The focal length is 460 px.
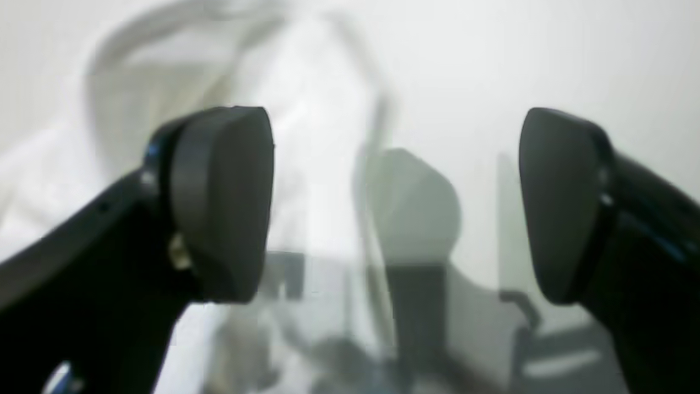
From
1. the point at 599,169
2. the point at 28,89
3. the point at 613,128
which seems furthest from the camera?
the point at 28,89

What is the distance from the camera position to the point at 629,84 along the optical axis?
0.120 meters

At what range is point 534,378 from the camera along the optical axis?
146mm

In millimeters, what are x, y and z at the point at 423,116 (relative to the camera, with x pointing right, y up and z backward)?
(25, 27, -152)

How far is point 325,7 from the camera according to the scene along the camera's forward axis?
16.4 centimetres

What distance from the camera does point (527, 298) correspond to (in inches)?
5.67

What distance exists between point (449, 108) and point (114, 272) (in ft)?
0.351

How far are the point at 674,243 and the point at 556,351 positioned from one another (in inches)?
3.80

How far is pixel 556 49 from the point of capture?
5.05 inches

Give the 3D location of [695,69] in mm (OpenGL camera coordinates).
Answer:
(94, 34, -111)

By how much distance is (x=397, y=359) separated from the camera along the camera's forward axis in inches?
6.67

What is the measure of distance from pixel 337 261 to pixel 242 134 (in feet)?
0.302

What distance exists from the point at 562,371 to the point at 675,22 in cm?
10.9

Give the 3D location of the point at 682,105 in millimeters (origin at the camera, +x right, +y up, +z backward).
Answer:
(91, 25, -114)

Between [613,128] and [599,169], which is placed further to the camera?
[613,128]

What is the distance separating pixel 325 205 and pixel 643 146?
4.25 inches

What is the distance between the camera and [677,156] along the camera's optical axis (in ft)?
0.381

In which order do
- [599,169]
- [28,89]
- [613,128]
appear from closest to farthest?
[599,169], [613,128], [28,89]

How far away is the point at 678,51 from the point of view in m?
0.113

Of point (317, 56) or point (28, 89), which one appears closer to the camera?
point (317, 56)

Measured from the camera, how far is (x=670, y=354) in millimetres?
61

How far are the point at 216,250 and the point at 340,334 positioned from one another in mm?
105

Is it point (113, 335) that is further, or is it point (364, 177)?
point (364, 177)
